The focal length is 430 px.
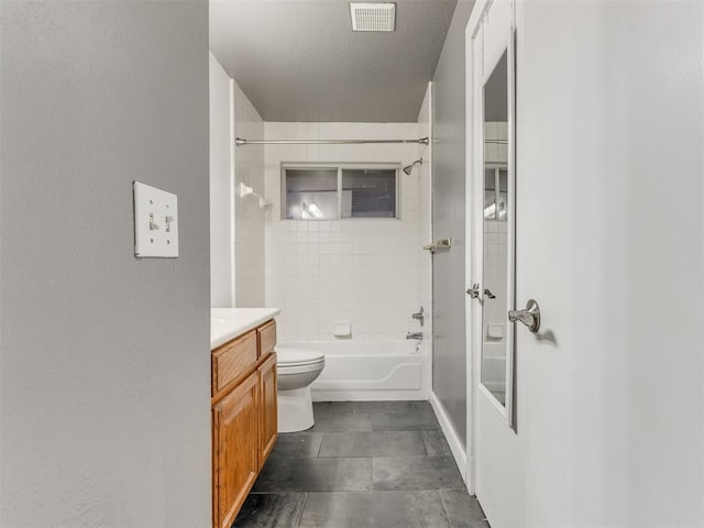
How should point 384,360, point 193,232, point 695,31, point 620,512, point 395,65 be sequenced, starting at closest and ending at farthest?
1. point 695,31
2. point 620,512
3. point 193,232
4. point 395,65
5. point 384,360

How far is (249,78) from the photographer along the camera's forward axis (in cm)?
291

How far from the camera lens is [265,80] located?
2.93m

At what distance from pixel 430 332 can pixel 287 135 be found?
6.92 ft

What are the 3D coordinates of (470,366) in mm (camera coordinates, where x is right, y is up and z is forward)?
(514, -447, 1849)

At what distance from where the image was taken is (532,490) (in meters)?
0.96

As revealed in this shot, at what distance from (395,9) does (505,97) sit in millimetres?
998

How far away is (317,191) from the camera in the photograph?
3859 millimetres

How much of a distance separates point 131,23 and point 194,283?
1.48ft

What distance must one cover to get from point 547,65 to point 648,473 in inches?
30.2

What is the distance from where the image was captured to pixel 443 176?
2559 mm

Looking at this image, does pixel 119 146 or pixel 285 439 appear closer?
pixel 119 146

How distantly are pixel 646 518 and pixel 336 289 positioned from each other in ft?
10.6

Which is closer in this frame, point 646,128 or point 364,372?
point 646,128

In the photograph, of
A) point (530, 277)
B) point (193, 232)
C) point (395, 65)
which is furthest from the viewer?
point (395, 65)

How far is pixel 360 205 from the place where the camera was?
3.86m

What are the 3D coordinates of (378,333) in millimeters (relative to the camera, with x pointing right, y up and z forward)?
(238, -616, 3752)

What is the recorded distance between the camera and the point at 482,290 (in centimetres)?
169

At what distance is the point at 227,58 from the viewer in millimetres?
2648

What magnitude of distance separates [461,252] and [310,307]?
1984 millimetres

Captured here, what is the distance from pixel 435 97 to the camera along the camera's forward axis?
2852 mm

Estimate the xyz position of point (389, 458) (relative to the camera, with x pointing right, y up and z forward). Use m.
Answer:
(0.20, -1.01, 2.20)

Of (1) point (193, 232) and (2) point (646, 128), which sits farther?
(1) point (193, 232)
